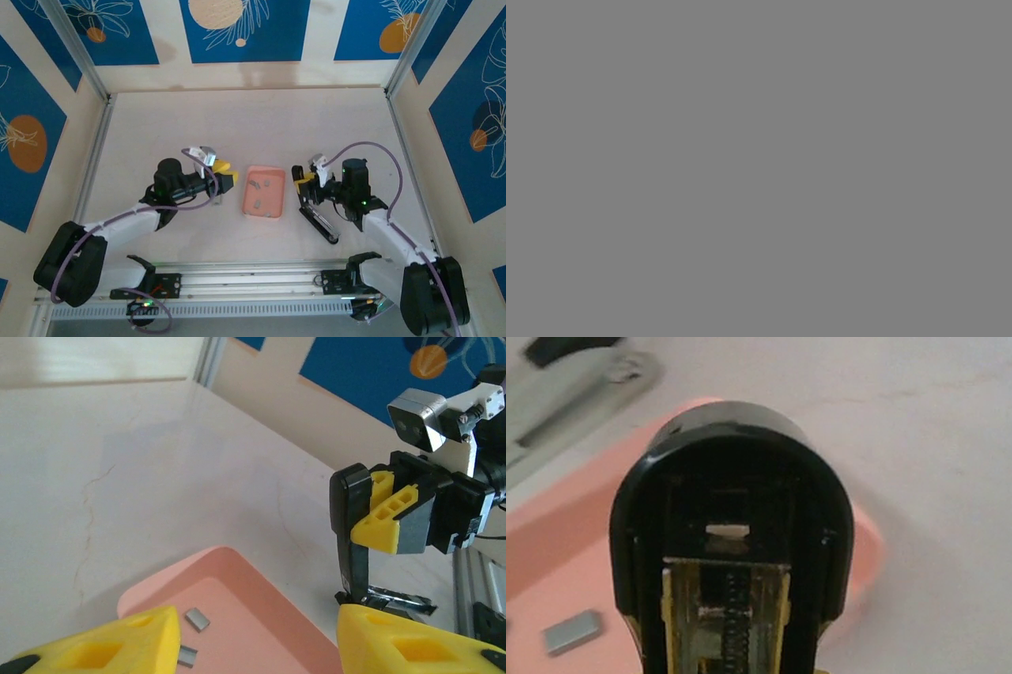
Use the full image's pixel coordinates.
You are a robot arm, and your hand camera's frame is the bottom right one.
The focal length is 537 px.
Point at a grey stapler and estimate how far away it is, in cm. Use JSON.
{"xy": [539, 408], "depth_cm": 30.8}
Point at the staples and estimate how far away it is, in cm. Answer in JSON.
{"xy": [575, 632], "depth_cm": 24.3}
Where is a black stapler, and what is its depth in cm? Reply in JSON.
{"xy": [729, 490], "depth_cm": 5.8}
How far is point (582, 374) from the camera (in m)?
0.31
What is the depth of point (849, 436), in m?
0.28
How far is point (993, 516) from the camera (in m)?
0.24
